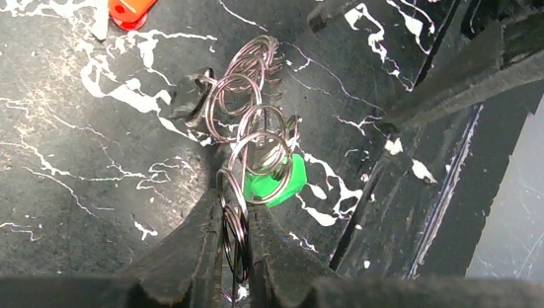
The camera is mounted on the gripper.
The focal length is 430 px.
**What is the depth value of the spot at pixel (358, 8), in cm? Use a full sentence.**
Measured from the camera, the spot at pixel (358, 8) is 33.7cm away.

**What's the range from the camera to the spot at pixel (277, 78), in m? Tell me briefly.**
The depth of the spot at pixel (277, 78) is 0.304m.

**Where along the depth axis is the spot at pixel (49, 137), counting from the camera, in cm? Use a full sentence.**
The spot at pixel (49, 137) has a depth from the camera of 24.0cm.

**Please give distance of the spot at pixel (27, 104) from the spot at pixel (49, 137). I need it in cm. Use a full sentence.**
The vector from the spot at pixel (27, 104) to the spot at pixel (49, 137) has a length of 2.3cm.

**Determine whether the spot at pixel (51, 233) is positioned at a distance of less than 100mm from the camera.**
no

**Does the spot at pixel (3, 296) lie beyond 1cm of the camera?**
yes

